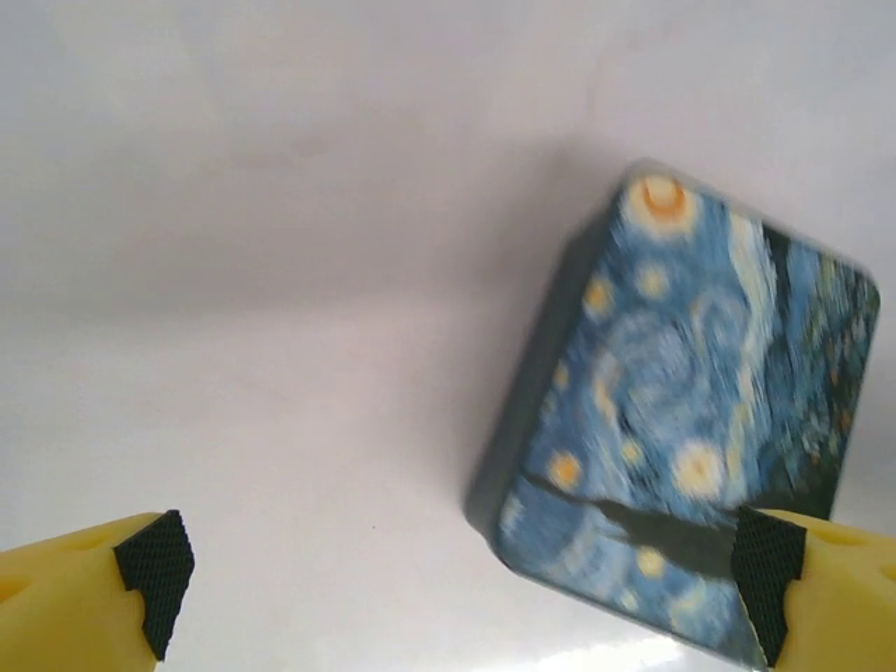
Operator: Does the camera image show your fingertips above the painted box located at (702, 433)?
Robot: no
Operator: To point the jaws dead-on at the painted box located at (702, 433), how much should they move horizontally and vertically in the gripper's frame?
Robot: right: 96 mm / down: 58 mm
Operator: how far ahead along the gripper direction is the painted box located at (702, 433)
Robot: 107 mm
